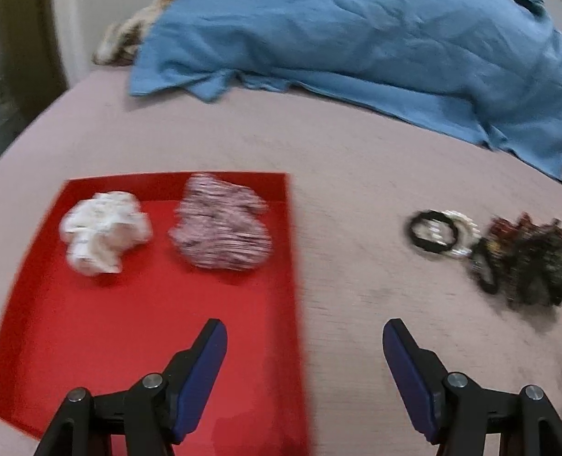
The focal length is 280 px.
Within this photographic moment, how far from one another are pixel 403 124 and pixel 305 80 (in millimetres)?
190

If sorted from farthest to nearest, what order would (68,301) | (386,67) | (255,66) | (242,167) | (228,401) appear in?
(255,66), (386,67), (242,167), (68,301), (228,401)

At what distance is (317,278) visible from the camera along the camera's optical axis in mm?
220

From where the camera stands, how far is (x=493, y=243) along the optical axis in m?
0.24

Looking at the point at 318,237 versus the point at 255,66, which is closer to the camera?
the point at 318,237

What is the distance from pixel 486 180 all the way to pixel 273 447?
1.402ft

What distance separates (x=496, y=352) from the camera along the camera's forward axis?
174 millimetres

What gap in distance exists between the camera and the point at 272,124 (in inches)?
14.73

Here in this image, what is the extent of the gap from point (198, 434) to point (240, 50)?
0.53 meters

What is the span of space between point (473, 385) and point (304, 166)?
282 mm

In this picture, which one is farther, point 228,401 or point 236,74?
point 236,74

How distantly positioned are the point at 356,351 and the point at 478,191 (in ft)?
0.96

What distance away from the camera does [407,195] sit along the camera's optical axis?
0.29m

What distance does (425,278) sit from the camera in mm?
225

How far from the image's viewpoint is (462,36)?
0.34m

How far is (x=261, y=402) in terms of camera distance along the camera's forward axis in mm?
152

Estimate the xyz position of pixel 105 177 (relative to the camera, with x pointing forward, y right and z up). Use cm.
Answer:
(23.5, -17.2, 5.1)

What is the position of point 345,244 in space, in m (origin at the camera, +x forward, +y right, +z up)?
(0.244, 0.057, -0.015)

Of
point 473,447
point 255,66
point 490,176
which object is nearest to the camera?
point 473,447

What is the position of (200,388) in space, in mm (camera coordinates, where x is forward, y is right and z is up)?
(81, -28, -53)

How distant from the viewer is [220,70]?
44.9 cm

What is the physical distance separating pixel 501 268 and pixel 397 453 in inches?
8.10

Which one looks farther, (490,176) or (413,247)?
(490,176)
